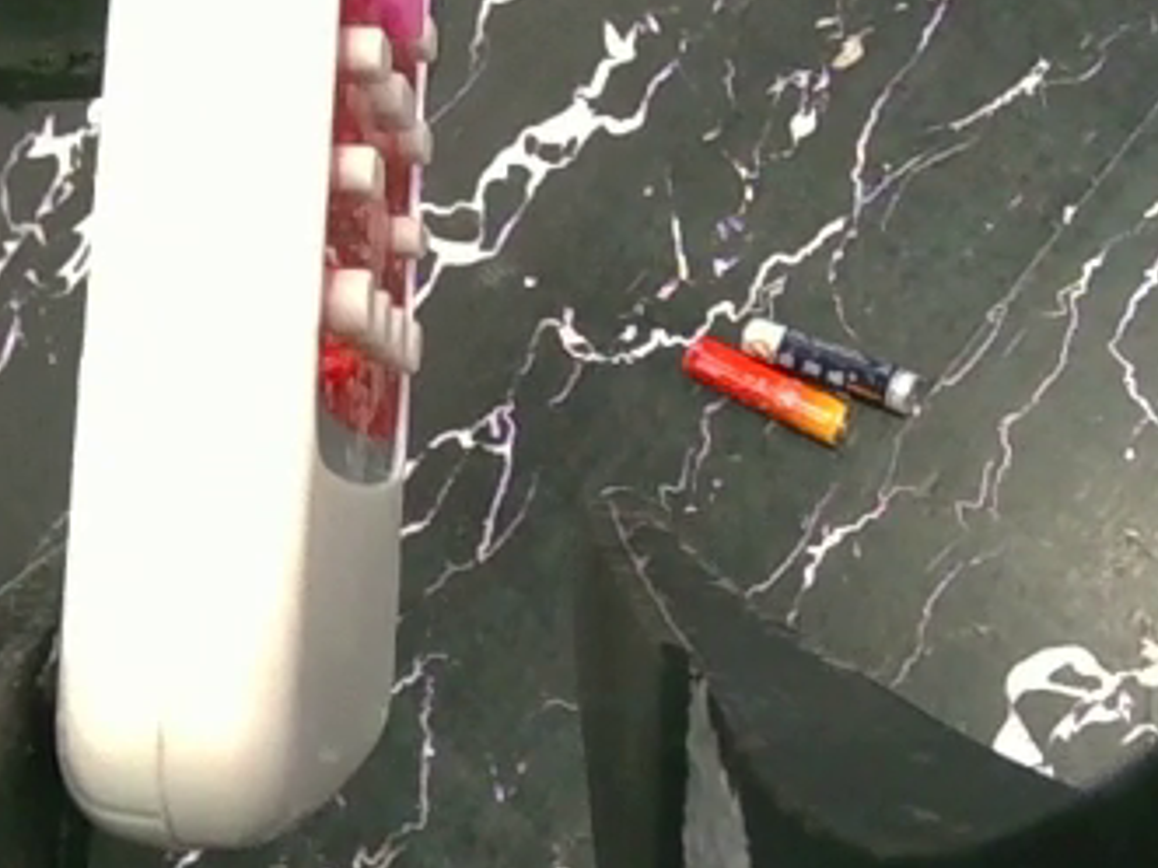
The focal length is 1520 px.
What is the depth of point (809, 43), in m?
0.40
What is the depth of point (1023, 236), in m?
0.36
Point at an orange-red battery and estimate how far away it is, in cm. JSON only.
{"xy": [725, 365], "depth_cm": 37.4}
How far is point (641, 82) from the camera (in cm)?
41.0
